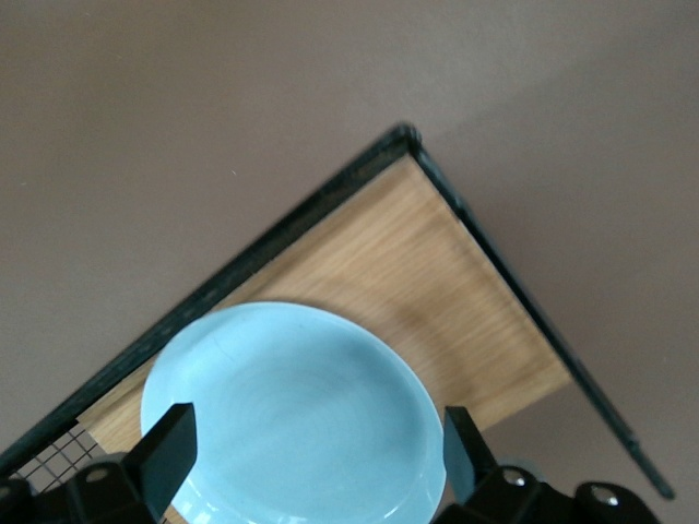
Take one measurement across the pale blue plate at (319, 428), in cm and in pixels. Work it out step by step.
Real size ≈ 16.3 cm
Edges: (141, 413), (436, 413)
Size in pixels = 436 - 141 = 295 px
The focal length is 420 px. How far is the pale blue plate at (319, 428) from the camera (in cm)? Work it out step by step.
Distance = focal length * real size / size in pixels = 420 * 16.3 / 295 = 23.2 cm
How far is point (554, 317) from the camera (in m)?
0.381
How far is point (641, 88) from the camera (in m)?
0.327
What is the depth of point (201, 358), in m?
0.232
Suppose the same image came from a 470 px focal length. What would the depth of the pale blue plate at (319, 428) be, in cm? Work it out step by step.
Distance = focal length * real size / size in pixels = 470 * 16.3 / 295 = 26.0 cm
